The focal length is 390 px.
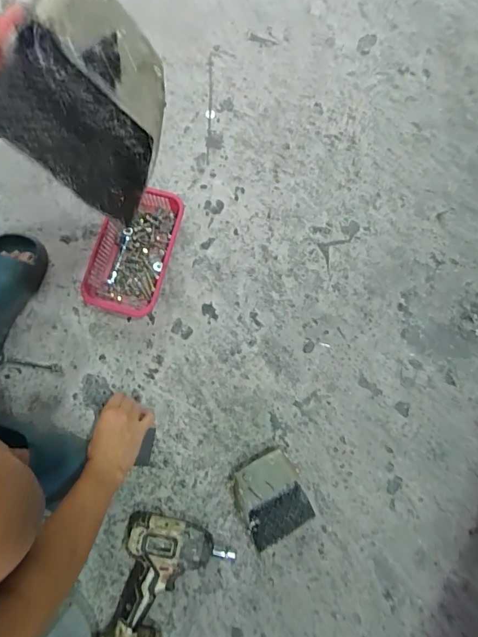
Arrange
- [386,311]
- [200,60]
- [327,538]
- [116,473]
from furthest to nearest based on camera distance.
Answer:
[200,60]
[386,311]
[327,538]
[116,473]

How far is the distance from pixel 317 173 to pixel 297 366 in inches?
15.04

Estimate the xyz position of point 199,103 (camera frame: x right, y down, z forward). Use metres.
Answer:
(-0.079, -0.437, 0.806)

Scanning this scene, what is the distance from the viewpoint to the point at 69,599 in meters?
0.608

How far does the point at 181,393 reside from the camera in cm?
70.1

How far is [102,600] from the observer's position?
632 mm

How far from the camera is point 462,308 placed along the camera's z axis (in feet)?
2.350

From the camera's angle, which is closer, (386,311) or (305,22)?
(386,311)

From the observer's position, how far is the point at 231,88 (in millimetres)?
810

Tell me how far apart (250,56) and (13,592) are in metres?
0.945

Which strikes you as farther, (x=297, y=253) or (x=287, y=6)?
(x=287, y=6)

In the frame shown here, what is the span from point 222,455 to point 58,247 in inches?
19.38

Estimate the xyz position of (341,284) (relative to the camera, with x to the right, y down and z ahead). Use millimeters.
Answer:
(191, -64, 733)

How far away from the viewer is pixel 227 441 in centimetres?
68.2

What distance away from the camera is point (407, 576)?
0.636 m

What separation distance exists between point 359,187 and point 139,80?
0.591 metres

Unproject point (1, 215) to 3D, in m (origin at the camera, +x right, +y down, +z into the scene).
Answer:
(-0.455, -0.197, 0.761)

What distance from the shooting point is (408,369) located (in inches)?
27.38

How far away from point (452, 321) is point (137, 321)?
0.572 m

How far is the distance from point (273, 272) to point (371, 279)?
0.184 metres

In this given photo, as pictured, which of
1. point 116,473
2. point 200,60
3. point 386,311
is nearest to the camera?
point 116,473

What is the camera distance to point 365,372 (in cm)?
69.9

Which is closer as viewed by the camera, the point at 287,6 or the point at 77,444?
the point at 77,444
